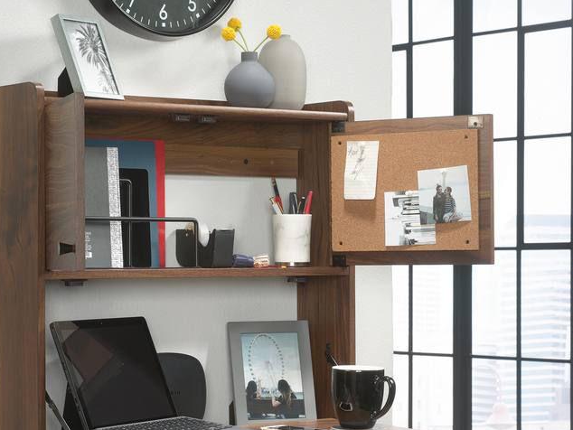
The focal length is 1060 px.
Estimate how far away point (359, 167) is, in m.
2.529
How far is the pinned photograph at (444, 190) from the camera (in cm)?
250.0
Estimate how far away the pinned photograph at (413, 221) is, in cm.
252.3
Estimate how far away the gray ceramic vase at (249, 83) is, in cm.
241.6
